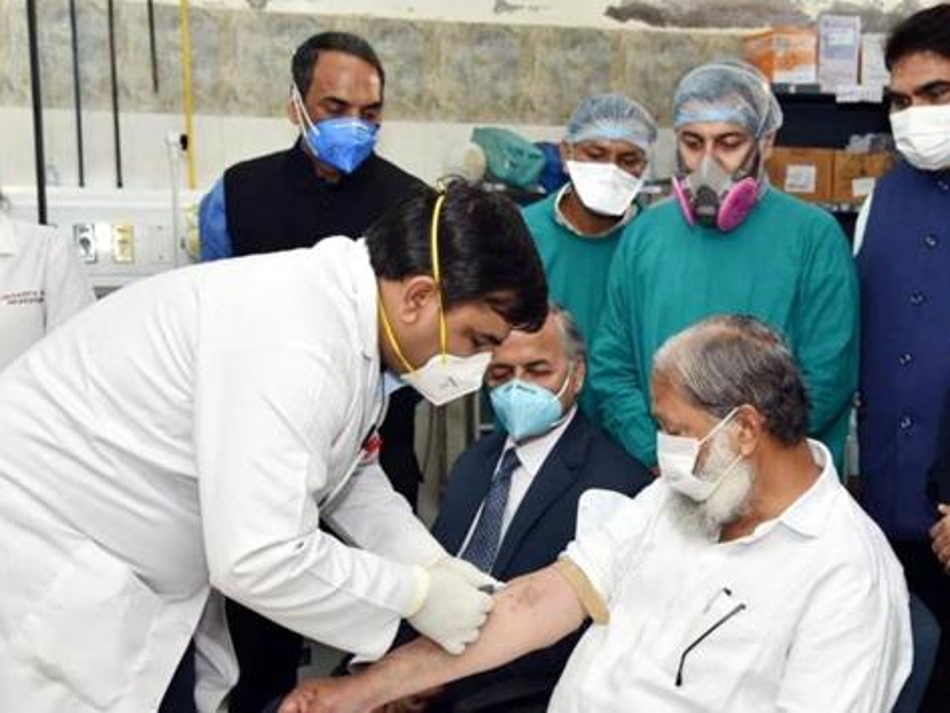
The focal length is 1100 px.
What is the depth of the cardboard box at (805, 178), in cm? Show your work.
Opposite edges: (767, 171), (834, 171)
True span: about 24.3 cm
Span in pixels = 834 - 767 = 67 px
Distance from the camera = focal length * true span / span in pixels = 1100 * 24.3 / 67 = 399.0 cm
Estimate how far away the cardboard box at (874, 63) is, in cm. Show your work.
Opposite edges: (881, 32), (880, 87)
True span: about 20.5 cm
Span in pixels = sqrt((881 - 880)^2 + (87 - 32)^2) = 55 px
Distance from the camera = focal length * true span / span in pixels = 1100 * 20.5 / 55 = 410.0 cm
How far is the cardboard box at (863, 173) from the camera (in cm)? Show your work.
Opposite edges: (833, 162), (893, 162)
True span: about 21.6 cm
Span in pixels = 893 - 833 = 60 px
Distance from the camera = focal length * true span / span in pixels = 1100 * 21.6 / 60 = 396.0 cm
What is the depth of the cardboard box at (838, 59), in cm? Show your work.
Opposite edges: (836, 14), (836, 93)
True span: about 28.7 cm
Span in pixels = 93 - 14 = 79 px
Distance from the camera = focal length * true span / span in pixels = 1100 * 28.7 / 79 = 399.6 cm
